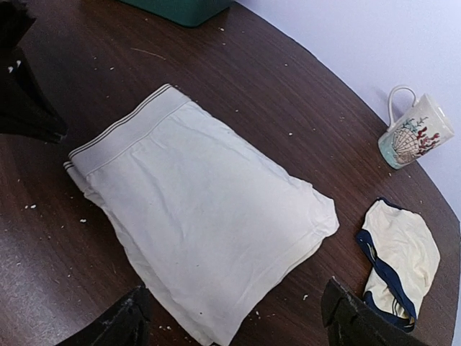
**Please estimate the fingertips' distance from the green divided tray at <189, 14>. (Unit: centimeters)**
40.5 cm

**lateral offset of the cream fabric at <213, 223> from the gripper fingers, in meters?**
Left: 0.020 m

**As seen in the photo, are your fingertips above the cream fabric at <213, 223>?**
No

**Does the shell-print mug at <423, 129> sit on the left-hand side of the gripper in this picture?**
No

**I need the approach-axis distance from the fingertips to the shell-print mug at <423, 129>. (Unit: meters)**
0.258 m

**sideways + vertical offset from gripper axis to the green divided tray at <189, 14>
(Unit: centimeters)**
Left: 7.6 cm, up: 18.7 cm

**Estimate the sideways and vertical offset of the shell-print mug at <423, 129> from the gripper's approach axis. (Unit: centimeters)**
Right: 31.3 cm, up: 2.3 cm

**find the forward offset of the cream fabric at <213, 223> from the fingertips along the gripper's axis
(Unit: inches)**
4.5 in

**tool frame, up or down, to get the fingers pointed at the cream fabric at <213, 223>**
Down

